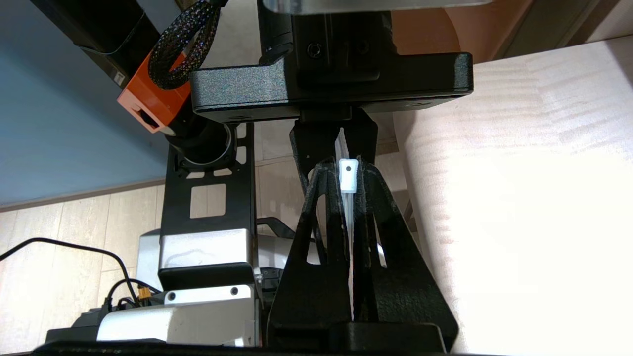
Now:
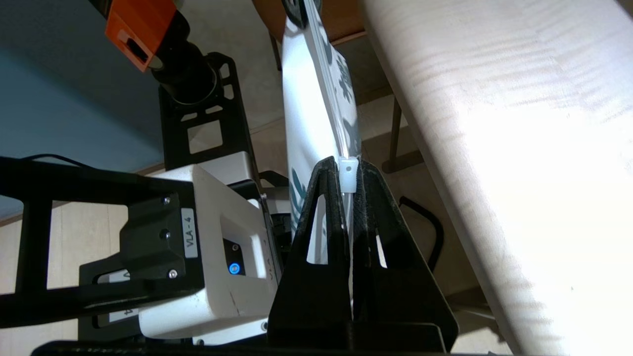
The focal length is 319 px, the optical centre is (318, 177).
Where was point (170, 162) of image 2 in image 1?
[166, 226]
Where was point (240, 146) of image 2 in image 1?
[242, 222]
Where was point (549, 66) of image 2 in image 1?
[603, 264]
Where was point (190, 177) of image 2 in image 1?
[164, 332]
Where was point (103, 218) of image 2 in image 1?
[100, 224]
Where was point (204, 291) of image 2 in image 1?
out of view
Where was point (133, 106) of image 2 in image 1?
hidden
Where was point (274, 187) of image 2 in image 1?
[275, 236]
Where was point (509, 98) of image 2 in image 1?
[549, 295]
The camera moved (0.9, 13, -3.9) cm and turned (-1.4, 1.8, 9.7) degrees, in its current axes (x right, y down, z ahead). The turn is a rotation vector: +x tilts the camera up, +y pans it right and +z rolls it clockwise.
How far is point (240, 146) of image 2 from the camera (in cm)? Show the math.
Match in image 1: (242, 222)
Lens distortion: small
Without the rotation = (242, 222) rotated by (1.4, -1.8, -9.7) degrees = (240, 227)
Parallax in y = 227 - 146 = 81 px
Pixels from centre = 227 - 177 = 50 px
Depth = (focal length * move down - pixels from centre * move ahead) / parallax = (319 * 13 - 50 * (-3.9)) / 81 = (4147 - (-195)) / 81 = 4342 / 81 = 53.6 cm
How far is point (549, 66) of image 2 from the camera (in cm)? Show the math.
Match in image 1: (603, 264)
Lens distortion: small
Without the rotation = (603, 264) rotated by (1.4, -1.8, -9.7) degrees = (594, 207)
Parallax in y = 207 - 66 = 141 px
Pixels from centre = 207 - 177 = 30 px
Depth = (focal length * move down - pixels from centre * move ahead) / parallax = (319 * 13 - 30 * (-3.9)) / 141 = (4147 - (-117)) / 141 = 4264 / 141 = 30.2 cm
